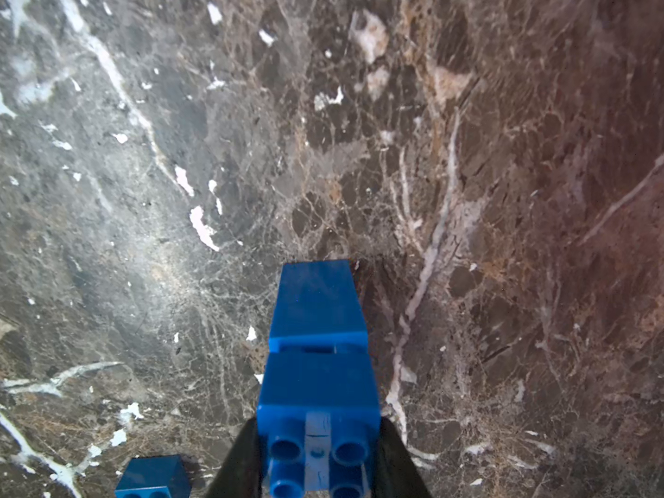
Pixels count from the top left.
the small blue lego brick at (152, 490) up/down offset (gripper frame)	down by 108 mm
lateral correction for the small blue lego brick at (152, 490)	left
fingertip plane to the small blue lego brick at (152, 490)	41 mm
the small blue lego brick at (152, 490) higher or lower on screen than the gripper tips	lower
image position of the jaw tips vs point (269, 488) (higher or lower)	higher
